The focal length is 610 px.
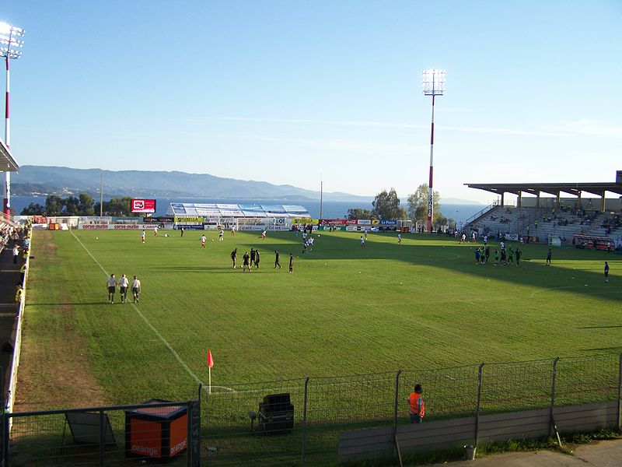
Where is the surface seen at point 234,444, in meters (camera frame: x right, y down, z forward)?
(-1.45, 3.99, 11.50)

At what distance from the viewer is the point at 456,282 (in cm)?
3472

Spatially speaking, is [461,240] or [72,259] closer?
[72,259]

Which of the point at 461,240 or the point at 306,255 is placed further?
the point at 461,240

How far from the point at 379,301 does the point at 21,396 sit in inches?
668

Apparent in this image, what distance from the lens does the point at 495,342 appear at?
20.2 m

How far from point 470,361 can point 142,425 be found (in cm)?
1041

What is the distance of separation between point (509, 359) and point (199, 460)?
36.7 ft

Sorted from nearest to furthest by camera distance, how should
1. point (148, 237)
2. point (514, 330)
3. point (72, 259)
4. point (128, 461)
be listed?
point (128, 461), point (514, 330), point (72, 259), point (148, 237)

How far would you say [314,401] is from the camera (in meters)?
14.1

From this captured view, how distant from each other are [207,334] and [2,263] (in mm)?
26398

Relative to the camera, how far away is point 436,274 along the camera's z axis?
38438 millimetres

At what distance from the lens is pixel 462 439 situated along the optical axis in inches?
441

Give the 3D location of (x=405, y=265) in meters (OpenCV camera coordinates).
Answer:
(6.72, 2.30, 43.09)

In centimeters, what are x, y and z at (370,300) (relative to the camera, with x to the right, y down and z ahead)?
(278, 310, 2825)

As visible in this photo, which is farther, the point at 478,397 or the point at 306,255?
the point at 306,255

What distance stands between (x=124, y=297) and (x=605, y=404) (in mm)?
19683

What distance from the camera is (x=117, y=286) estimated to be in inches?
1162

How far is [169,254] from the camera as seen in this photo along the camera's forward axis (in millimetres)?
47719

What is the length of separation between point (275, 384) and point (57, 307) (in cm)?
1386

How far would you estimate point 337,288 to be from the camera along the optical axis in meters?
31.7

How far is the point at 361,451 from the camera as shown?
10.4m

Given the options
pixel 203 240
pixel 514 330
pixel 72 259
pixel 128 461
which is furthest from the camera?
pixel 203 240
